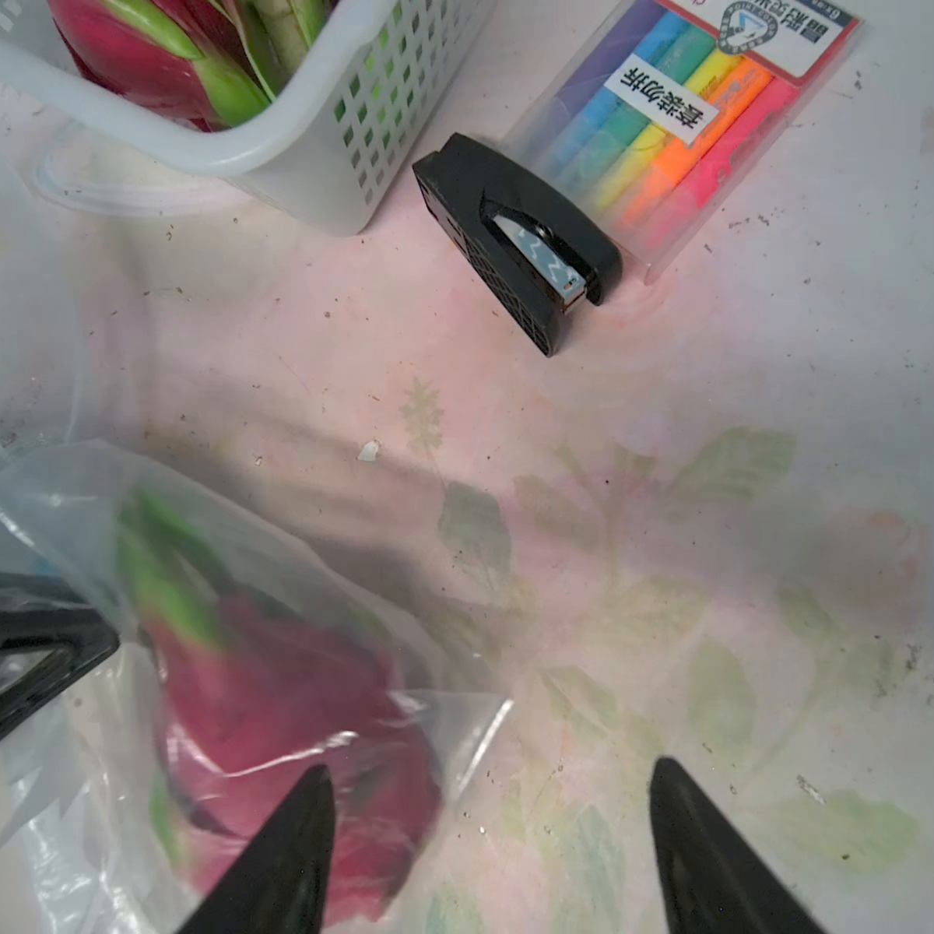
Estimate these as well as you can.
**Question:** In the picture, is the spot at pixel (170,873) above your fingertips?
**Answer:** no

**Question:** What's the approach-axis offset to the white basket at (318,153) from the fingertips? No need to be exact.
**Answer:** 17 cm

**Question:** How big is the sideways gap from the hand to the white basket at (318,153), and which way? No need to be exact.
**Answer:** left by 6 cm

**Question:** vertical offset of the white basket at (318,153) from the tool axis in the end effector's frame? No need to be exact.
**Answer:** up by 10 cm

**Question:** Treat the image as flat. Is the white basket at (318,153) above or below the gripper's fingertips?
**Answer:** above

